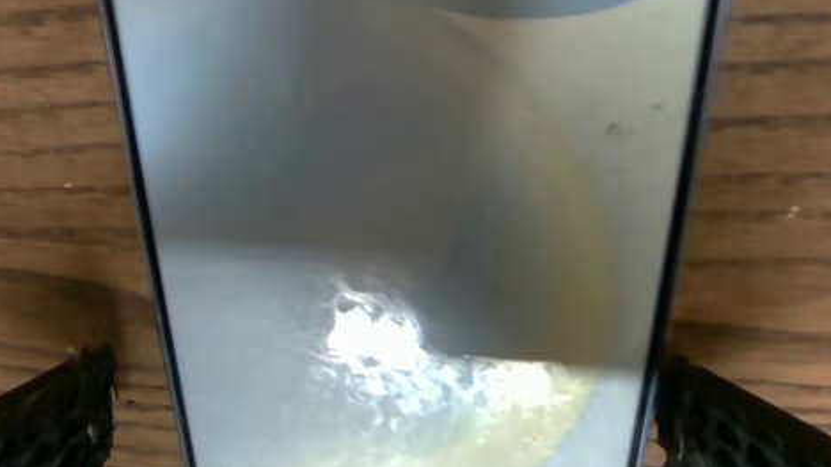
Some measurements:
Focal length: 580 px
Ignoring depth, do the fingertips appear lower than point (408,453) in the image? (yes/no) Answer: no
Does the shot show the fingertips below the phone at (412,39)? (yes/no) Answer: yes
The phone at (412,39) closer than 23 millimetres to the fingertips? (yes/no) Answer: no
